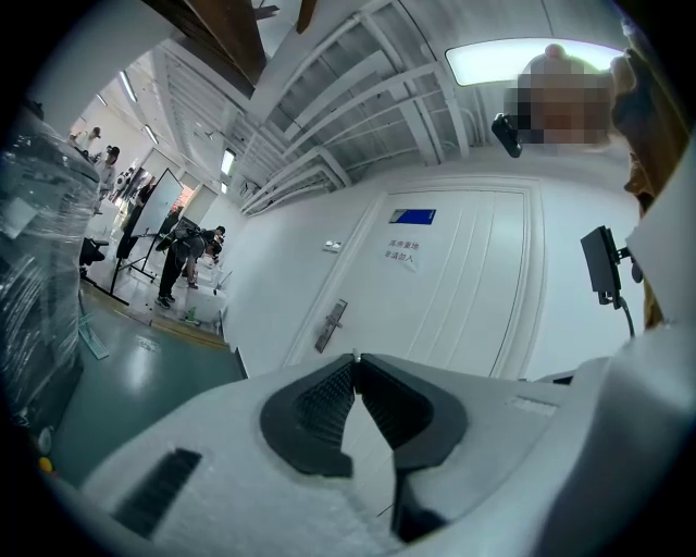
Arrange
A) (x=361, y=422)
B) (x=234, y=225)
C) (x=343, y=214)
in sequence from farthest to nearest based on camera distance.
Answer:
(x=234, y=225) → (x=343, y=214) → (x=361, y=422)

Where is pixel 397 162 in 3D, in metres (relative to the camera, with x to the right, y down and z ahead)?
(0.437, -1.055, 1.309)

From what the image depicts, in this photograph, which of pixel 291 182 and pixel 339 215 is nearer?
pixel 339 215

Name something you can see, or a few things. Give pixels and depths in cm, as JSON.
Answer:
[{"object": "lock plate", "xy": [332, 325], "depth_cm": 93.8}]

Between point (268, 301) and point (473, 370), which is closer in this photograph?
point (473, 370)

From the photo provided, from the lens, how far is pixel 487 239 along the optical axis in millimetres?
618

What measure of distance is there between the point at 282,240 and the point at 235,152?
185.3 centimetres

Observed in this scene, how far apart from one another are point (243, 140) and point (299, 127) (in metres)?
1.588

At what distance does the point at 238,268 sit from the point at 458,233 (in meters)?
3.675

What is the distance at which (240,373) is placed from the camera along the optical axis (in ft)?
4.570

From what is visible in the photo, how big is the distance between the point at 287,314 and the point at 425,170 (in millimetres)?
1561

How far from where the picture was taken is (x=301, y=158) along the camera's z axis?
1.474 metres

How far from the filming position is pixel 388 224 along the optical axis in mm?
1032

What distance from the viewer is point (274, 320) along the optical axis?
134.6 cm

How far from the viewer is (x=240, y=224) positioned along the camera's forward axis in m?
4.851

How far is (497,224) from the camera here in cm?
60.8

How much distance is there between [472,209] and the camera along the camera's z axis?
2.350 ft

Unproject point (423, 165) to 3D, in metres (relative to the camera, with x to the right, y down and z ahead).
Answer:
(0.576, -0.870, 1.083)
